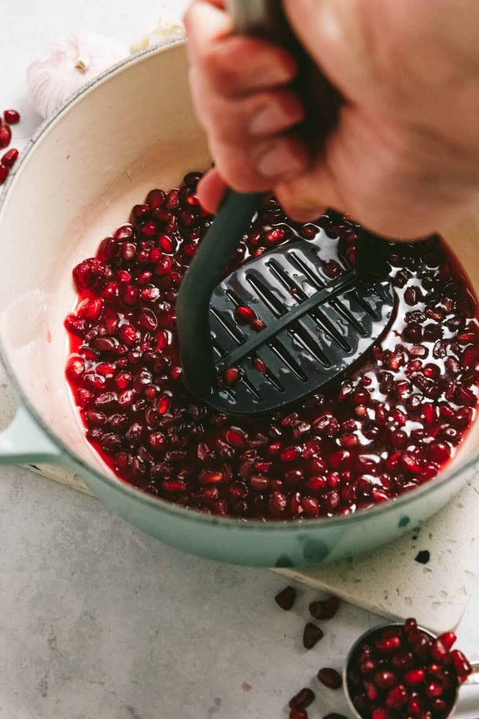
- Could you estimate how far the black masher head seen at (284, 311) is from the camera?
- about 47.7 centimetres
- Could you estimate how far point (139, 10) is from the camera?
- about 61.4 centimetres
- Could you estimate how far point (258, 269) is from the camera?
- about 48.6 centimetres
